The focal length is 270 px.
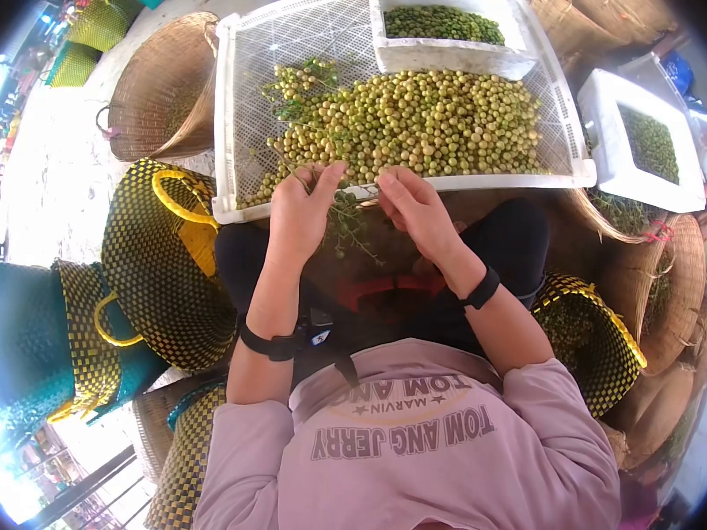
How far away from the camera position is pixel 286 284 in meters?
0.274

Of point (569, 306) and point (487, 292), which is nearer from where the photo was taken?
point (487, 292)

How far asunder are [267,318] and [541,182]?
1.744 ft

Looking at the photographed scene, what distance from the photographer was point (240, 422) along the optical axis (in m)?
0.252

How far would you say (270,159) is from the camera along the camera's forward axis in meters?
0.529

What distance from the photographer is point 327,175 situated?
277 millimetres

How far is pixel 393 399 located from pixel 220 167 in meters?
0.537

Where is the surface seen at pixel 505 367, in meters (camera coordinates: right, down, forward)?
(0.207, 0.138, 0.309)

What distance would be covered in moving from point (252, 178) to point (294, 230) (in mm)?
354

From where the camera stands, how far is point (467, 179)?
0.448m

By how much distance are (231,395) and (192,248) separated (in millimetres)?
984

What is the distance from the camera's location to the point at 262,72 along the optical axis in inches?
20.03

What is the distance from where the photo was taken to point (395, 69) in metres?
0.454

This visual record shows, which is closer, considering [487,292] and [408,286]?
[487,292]

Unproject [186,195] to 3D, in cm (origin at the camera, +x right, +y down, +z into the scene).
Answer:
(-72.3, -30.9, 98.9)

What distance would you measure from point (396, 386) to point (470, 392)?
79 millimetres

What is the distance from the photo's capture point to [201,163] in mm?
1077

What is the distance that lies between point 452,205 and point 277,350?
852mm

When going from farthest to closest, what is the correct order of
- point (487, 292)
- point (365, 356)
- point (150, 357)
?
point (150, 357), point (365, 356), point (487, 292)

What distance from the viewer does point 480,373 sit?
0.329 meters

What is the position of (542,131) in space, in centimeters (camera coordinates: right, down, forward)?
(41.4, -29.9, 43.8)

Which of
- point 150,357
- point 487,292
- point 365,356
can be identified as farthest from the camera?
point 150,357
